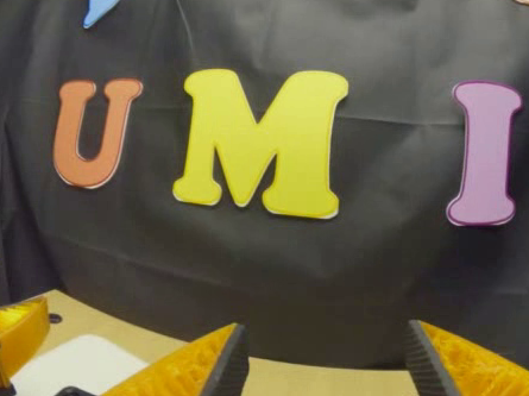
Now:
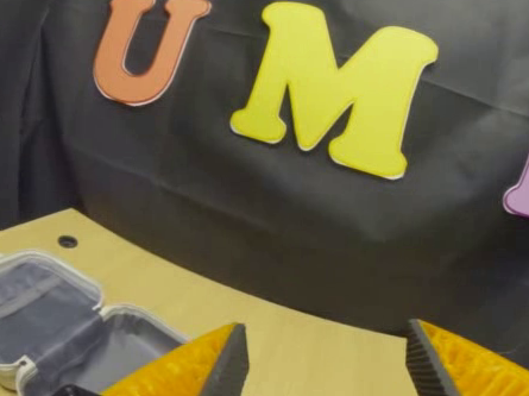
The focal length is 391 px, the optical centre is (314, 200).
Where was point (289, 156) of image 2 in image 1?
[229, 214]
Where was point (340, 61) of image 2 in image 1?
[258, 115]
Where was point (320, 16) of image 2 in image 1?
[234, 77]
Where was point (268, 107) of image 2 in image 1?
[202, 172]
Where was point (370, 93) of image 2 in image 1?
[290, 140]
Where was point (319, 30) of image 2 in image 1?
[235, 90]
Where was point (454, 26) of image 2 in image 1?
[363, 55]
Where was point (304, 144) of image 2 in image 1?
[240, 200]
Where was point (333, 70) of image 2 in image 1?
[253, 126]
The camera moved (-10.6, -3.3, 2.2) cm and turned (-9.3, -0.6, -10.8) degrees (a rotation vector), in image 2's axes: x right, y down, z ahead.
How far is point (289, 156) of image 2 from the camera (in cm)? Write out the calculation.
Same point in image 1: (229, 214)
Lens distortion: too large to triangulate
Estimated depth ≈ 77.4 cm
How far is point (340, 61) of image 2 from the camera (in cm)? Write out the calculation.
Same point in image 1: (258, 115)
Lens distortion: too large to triangulate
Estimated depth ≈ 73.8 cm
